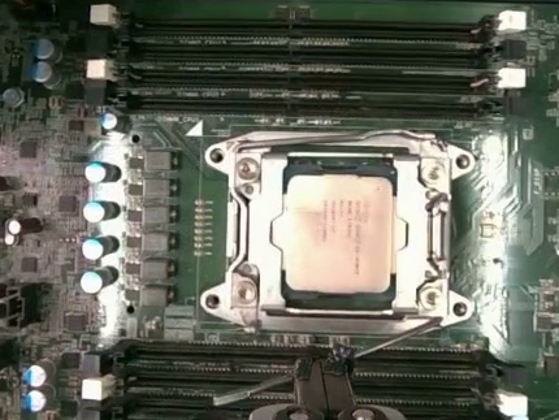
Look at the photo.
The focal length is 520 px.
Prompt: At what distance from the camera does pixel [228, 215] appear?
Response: 19.7 centimeters

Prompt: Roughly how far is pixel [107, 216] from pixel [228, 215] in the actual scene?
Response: 4.6 centimeters

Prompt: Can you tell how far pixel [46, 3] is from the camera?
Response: 20.3 centimeters

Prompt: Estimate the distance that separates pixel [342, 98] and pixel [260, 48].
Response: 3.7 centimeters

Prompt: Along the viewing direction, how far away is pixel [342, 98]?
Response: 19.7 centimeters

